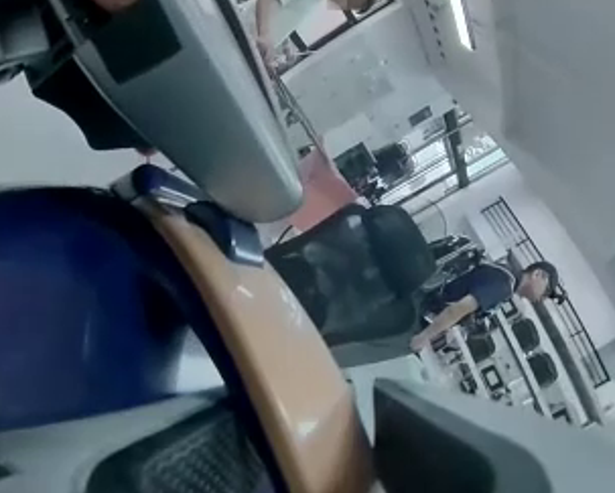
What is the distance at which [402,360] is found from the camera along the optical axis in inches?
82.79

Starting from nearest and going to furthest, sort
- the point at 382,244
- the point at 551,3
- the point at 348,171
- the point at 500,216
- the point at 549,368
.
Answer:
1. the point at 382,244
2. the point at 551,3
3. the point at 549,368
4. the point at 348,171
5. the point at 500,216

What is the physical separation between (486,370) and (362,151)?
12.532 feet

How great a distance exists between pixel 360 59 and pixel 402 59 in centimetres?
65.9

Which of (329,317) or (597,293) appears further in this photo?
(597,293)

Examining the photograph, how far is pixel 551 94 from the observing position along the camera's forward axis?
203.3 cm

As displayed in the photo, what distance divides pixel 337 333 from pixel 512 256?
2.61 meters

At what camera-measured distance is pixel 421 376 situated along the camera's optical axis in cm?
204.9

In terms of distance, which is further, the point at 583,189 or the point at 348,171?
the point at 348,171

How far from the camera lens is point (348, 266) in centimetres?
104.7

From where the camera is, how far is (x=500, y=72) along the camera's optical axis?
245.1cm

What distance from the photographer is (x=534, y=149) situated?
111.35 inches

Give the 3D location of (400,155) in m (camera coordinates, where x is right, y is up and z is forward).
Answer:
(1.649, 1.622, 5.151)

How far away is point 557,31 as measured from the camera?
1.52 m

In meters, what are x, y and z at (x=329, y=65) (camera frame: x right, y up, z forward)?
(0.279, 2.410, 3.709)

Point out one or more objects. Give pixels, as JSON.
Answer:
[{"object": "handle", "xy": [268, 410]}]

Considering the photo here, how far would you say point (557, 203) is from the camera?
272.3 centimetres

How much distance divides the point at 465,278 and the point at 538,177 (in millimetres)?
2356
